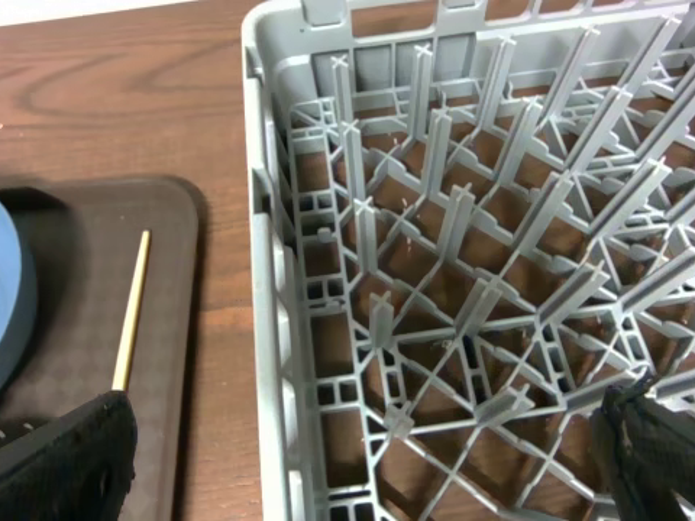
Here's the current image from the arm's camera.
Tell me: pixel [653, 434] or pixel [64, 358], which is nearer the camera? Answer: pixel [653, 434]
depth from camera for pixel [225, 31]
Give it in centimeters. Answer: 43.8
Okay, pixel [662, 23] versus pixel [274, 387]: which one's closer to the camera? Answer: pixel [274, 387]
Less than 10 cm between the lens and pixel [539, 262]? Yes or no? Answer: no
